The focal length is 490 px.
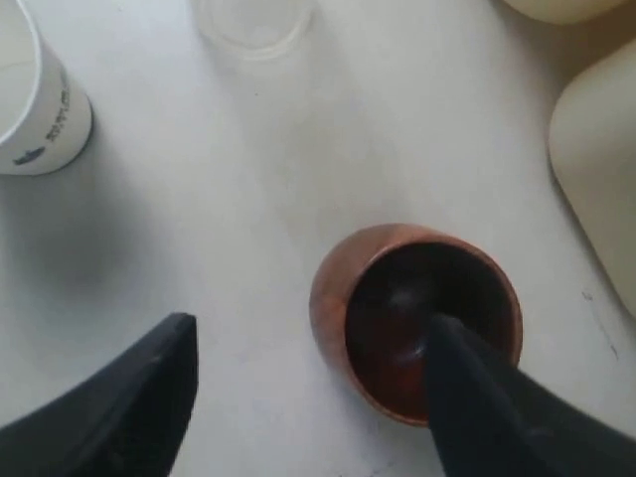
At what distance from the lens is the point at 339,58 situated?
253mm

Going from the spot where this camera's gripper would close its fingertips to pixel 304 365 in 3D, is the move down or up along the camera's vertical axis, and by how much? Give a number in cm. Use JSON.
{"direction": "down", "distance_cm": 4.1}

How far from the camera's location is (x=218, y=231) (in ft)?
0.792

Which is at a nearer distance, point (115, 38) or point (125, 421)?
point (125, 421)

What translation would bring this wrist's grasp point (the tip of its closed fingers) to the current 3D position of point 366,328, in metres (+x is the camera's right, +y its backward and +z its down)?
(0.025, -0.119, 0.022)

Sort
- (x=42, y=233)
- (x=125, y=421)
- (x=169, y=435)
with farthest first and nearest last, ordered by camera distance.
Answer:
(x=42, y=233) > (x=169, y=435) > (x=125, y=421)

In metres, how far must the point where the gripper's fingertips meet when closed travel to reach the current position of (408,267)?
0.121

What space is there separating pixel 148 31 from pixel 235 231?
107mm

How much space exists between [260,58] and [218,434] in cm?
18.6

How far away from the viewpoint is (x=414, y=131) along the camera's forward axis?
10.04 inches

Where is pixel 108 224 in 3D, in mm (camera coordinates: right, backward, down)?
(-100, -236, 3)

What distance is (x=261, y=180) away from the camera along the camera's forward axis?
0.805 feet

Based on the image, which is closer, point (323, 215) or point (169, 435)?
point (169, 435)

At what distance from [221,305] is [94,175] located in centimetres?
8.7

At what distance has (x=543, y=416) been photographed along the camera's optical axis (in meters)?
0.076

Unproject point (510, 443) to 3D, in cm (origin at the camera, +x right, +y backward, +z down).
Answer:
(2.9, -7.5, 3.4)

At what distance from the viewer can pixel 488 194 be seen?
0.258 m

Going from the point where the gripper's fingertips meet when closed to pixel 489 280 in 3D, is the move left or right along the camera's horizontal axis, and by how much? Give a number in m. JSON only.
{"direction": "right", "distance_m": 0.064}

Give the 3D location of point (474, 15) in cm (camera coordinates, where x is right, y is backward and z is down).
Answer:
(8.4, -26.2, -10.8)

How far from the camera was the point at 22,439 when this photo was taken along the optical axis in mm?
66

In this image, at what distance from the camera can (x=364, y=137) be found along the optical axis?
252 mm

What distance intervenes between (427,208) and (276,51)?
111 mm

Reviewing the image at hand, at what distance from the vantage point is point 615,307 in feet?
0.863

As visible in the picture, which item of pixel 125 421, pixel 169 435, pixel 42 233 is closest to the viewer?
pixel 125 421

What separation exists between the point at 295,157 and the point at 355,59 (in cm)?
6.0

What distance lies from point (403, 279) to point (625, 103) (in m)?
0.117
